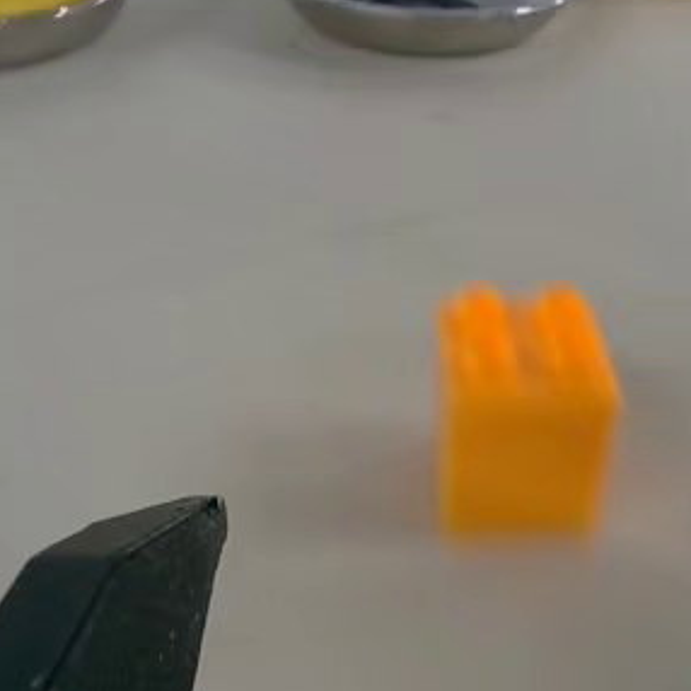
### I need the width of the orange cube. Give it in meters. Format: JSON
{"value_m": 0.033}

### What's the biggest dimension of the orange cube in meters? Format: JSON
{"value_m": 0.048}

